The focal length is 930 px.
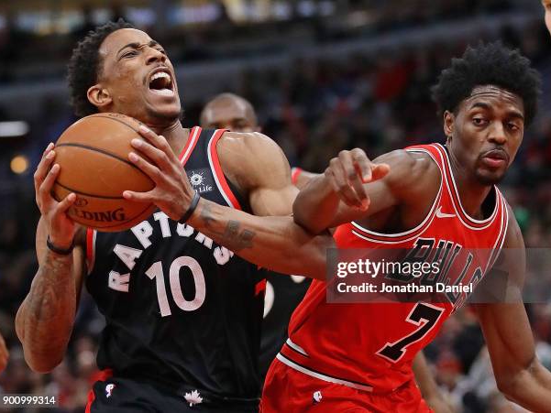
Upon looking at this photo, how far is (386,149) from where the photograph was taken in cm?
1229

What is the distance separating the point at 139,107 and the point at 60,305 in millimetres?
879

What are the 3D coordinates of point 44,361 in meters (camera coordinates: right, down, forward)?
(-0.98, 0.66, 3.93)

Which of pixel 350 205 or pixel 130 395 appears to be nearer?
pixel 350 205

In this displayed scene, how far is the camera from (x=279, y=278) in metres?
5.15

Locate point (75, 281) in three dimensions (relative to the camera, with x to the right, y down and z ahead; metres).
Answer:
(-0.83, 0.31, 3.84)

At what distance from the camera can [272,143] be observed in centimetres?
383

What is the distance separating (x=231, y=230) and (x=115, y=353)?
84 centimetres

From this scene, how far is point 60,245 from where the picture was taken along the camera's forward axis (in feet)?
11.8

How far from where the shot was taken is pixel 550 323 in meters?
7.49

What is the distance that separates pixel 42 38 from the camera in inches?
781

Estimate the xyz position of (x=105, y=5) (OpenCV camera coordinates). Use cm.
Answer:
(-405, -479, 2211)

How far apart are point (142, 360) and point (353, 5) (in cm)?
1533

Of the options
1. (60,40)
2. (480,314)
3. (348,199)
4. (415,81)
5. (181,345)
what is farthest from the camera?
(60,40)

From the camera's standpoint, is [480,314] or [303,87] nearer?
[480,314]

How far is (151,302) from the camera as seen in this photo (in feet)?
12.4

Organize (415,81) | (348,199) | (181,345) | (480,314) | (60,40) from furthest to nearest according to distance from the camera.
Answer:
(60,40) → (415,81) → (480,314) → (181,345) → (348,199)

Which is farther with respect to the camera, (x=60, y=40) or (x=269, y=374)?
(x=60, y=40)

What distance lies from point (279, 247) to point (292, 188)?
370 mm

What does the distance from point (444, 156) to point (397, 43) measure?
11631 mm

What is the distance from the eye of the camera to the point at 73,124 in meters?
3.44

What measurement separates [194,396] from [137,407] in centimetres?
23

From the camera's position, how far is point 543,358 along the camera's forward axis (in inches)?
283
